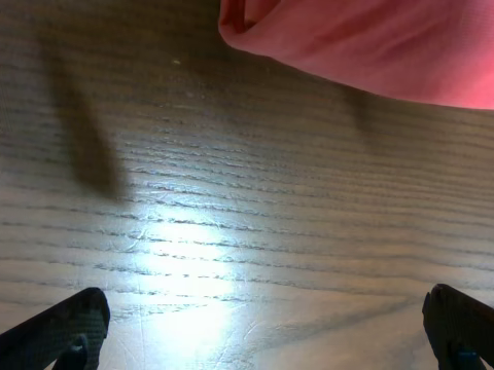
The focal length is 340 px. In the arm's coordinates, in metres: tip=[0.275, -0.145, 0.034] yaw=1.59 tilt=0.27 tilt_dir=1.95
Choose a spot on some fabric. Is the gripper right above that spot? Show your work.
Fabric: pixel (489, 54)
Spot straight below the gripper: (236, 229)
Error right in the picture ≈ 0.091 m
Error up in the picture ≈ 0.068 m
Picture right, in the arm's axes = (cos(yaw), sin(yaw)) = (cos(1.59), sin(1.59)) = (-0.019, 1.000)
Picture up, in the arm's axes = (-sin(yaw), cos(yaw)) = (-1.000, -0.019)
Move = error right * picture right + error up * picture up = 0.091 * (-0.019, 1.000) + 0.068 * (-1.000, -0.019) = (-0.070, 0.090) m
Goal = tip + move = (0.275, -0.145) + (-0.070, 0.090) = (0.205, -0.055) m
Length of the move = sqrt((-0.070)^2 + 0.090^2) = 0.114 m
Lined up (within 0.02 m)? 0.114 >= 0.02, so no
